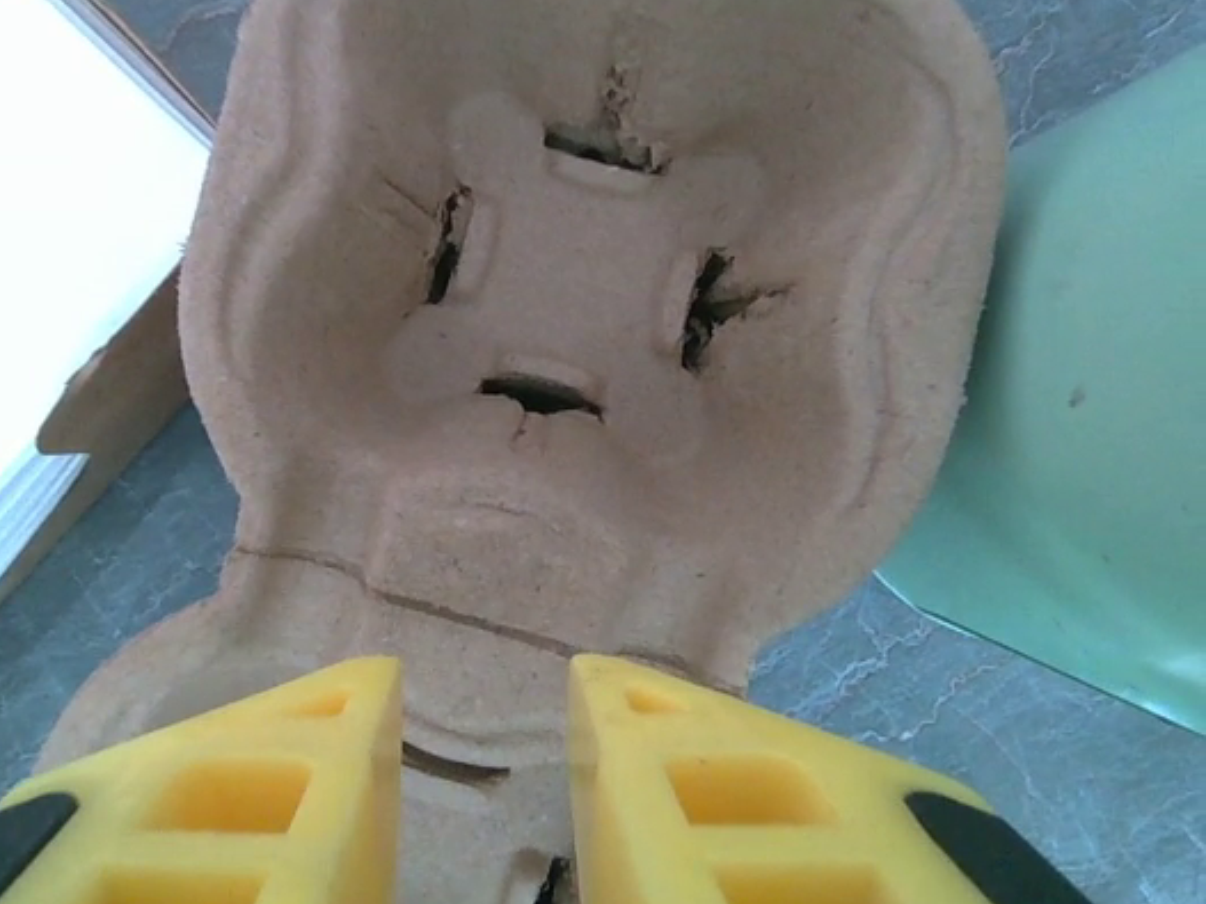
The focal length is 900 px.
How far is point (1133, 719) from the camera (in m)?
0.193
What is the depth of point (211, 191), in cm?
12.0
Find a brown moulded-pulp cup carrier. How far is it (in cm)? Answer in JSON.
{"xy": [840, 161], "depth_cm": 12.9}
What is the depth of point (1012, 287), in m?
0.117
